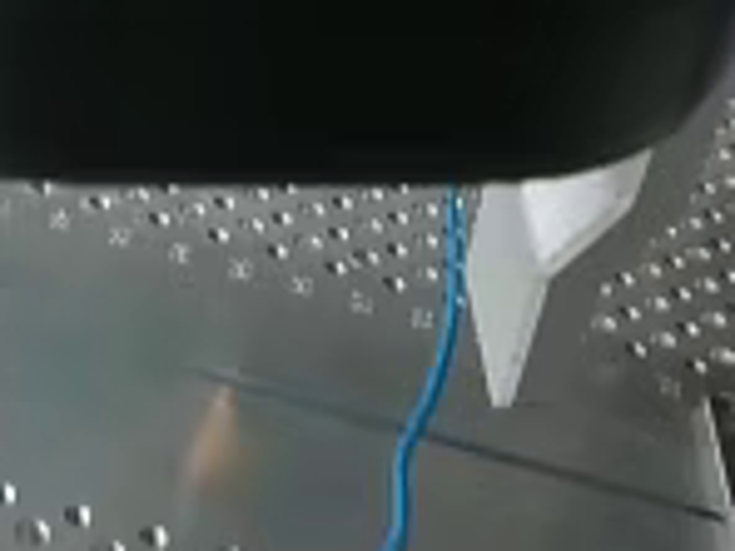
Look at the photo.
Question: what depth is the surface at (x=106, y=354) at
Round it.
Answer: approx. 43 cm

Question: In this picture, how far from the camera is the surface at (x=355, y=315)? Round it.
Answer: approx. 48 cm

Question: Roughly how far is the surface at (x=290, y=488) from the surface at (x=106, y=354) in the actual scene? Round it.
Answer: approx. 7 cm

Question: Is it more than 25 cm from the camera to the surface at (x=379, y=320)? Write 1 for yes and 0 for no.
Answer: 1

